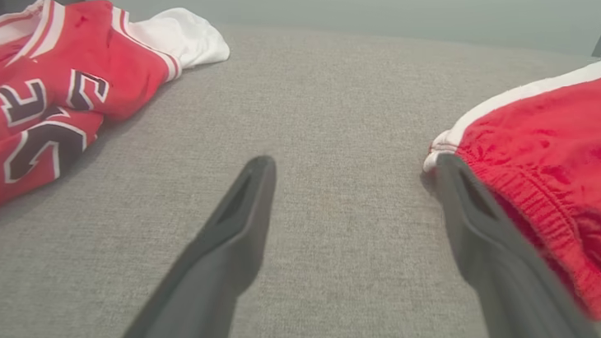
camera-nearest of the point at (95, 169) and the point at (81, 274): point at (81, 274)
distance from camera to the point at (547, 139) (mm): 215
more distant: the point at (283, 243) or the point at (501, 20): point at (501, 20)
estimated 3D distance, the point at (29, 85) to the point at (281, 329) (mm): 176
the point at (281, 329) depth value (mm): 186
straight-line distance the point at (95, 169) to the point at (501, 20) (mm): 714
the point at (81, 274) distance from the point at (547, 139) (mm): 251
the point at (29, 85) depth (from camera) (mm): 222
